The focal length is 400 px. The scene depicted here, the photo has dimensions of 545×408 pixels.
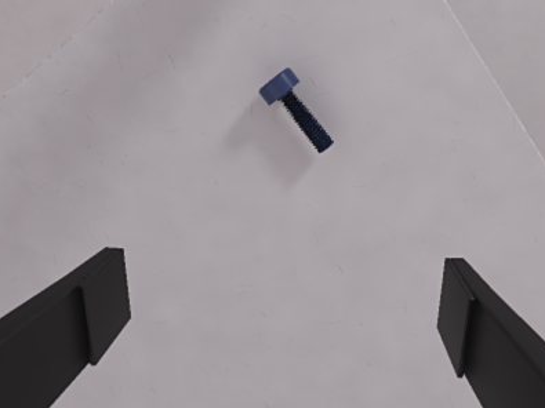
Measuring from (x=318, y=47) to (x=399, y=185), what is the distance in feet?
0.54

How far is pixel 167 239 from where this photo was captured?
461 mm

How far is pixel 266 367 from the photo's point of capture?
50.7 cm

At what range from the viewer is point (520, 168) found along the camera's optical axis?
0.39m

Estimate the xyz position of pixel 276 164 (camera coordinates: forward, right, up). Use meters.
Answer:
(0.418, 0.006, 0.042)

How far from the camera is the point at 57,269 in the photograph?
19.26 inches

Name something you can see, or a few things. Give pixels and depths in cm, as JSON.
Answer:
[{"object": "bolt", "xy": [295, 108], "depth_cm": 36.9}]

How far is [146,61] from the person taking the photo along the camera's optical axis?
396mm

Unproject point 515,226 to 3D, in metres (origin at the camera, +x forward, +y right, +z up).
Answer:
(0.411, 0.264, -0.025)

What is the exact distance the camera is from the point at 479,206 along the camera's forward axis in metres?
0.41

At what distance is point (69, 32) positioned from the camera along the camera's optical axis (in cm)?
124.6

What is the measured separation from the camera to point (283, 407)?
52.5cm
